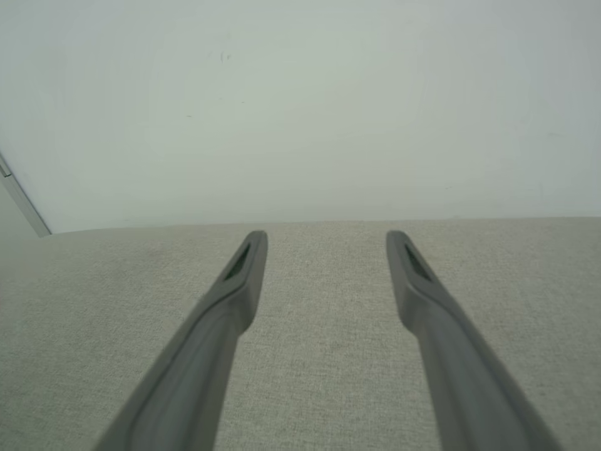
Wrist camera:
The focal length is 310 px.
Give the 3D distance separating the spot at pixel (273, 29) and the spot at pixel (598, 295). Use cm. 55.8 cm
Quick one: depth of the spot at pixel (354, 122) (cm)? 53.3 cm
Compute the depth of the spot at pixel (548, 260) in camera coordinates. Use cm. 30.9 cm
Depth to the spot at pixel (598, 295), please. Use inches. 10.2 in
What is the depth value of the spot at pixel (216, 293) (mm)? 83 mm
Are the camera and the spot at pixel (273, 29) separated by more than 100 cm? No
